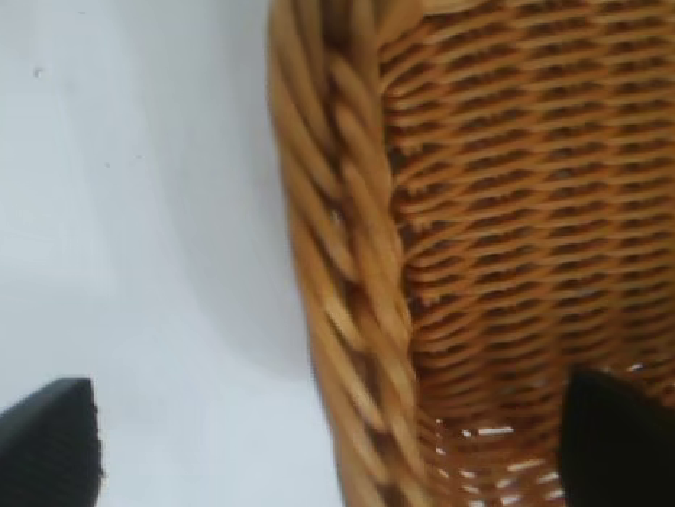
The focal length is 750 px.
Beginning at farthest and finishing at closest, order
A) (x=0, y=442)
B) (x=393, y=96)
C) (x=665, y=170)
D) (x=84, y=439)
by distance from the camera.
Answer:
1. (x=665, y=170)
2. (x=393, y=96)
3. (x=84, y=439)
4. (x=0, y=442)

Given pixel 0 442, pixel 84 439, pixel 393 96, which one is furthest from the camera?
pixel 393 96

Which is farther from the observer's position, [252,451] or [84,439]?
[252,451]

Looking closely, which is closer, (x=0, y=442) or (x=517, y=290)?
(x=0, y=442)

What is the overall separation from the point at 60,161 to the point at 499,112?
0.359 ft

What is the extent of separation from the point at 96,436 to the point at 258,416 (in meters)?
0.097

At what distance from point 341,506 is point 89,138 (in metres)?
0.132

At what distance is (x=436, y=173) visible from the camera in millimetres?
190

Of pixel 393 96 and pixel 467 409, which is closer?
pixel 393 96

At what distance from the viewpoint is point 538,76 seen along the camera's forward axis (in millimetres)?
190

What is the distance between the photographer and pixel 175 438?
0.211 metres

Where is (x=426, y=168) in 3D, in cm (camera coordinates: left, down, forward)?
(-2.3, -2.1, 19.0)

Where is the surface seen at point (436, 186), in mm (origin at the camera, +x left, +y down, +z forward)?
(-25, -17, 193)

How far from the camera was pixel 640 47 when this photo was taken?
0.194 m

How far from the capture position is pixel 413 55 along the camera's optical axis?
0.582ft

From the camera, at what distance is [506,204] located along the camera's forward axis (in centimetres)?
19.7

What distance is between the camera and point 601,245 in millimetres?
209

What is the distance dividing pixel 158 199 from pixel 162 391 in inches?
2.13

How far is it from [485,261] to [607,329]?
0.046 m

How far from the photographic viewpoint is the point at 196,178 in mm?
194

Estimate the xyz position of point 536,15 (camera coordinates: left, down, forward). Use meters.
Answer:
(-0.049, -0.058, 0.184)

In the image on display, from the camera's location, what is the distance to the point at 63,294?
0.632ft

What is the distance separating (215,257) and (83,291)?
0.035m
